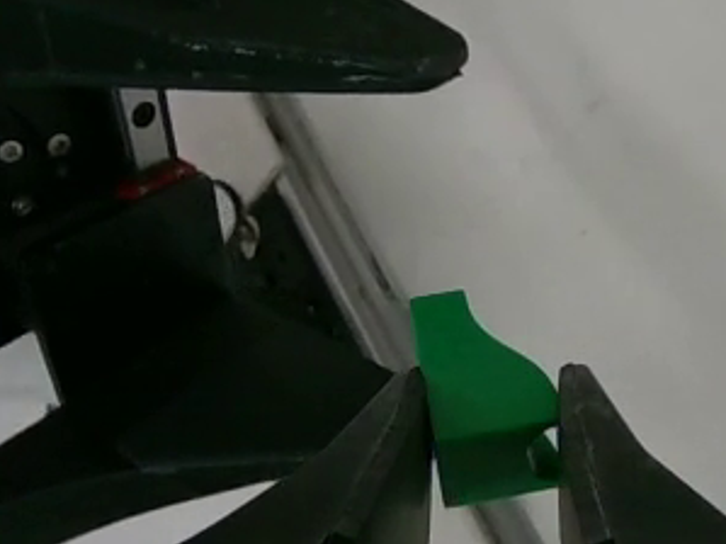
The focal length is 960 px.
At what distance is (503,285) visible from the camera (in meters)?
0.510

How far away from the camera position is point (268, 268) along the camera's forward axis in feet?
2.161

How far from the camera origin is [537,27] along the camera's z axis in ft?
1.644

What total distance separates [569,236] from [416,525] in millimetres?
368

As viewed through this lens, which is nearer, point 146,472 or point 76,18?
point 76,18

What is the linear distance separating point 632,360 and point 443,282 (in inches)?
5.22

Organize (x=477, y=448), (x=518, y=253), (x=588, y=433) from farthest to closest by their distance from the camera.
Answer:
1. (x=518, y=253)
2. (x=477, y=448)
3. (x=588, y=433)

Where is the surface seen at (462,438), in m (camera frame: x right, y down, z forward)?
(0.014, 0.023, 0.135)

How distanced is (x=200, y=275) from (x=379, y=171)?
1.148ft

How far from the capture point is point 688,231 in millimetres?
428

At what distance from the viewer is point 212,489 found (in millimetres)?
215

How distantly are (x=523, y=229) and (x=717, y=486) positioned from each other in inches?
6.56

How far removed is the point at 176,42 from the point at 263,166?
0.523 metres

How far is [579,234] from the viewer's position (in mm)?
475

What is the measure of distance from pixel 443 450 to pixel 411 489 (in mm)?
15

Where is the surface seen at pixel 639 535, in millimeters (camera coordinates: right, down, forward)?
(23, 23, 79)

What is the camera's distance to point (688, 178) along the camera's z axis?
42.9 cm

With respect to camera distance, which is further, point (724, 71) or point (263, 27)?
point (724, 71)

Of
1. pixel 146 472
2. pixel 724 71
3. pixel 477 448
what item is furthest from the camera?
pixel 724 71

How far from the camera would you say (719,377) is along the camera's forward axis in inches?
16.24

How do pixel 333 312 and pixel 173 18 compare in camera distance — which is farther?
pixel 333 312

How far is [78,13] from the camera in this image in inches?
5.90

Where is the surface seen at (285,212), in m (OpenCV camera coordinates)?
(-0.049, -0.039, 0.650)
